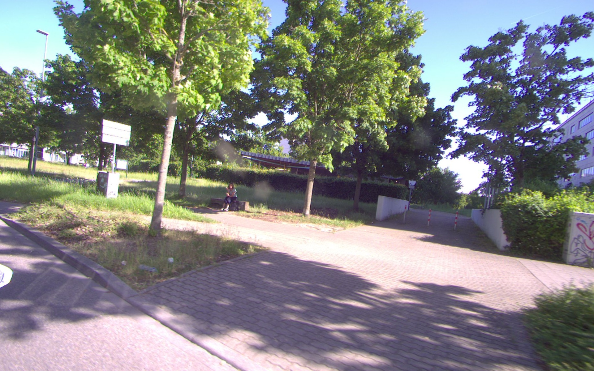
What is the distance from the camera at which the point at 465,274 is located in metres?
6.54

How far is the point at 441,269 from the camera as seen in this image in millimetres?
6745

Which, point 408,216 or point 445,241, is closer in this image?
point 445,241

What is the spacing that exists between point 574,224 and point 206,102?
1065 cm

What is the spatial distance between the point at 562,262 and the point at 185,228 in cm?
1091

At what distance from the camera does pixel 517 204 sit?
9975 mm

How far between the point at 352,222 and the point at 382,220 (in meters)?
3.82

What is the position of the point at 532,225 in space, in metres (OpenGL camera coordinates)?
(7.45, -0.98, -9.73)

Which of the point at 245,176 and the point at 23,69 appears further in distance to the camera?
the point at 245,176

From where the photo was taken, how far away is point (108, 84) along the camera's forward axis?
6.66 meters

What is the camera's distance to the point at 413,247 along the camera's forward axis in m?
9.37

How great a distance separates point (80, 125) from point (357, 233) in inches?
710

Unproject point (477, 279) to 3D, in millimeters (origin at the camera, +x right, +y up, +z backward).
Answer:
(3658, -1685, -6232)

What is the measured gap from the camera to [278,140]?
45.2ft

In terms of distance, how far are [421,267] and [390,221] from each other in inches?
426

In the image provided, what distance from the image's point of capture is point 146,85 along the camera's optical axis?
5760 mm

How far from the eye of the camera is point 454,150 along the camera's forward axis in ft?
54.2

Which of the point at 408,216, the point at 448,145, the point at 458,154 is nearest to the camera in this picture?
the point at 458,154

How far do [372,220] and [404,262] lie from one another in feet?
30.5

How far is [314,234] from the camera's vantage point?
968cm

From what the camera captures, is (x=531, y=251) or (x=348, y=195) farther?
(x=348, y=195)

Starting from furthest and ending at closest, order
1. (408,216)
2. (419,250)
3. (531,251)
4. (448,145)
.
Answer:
(408,216) → (448,145) → (531,251) → (419,250)

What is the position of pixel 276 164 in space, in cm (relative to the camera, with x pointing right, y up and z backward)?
(-293, 373, -4025)
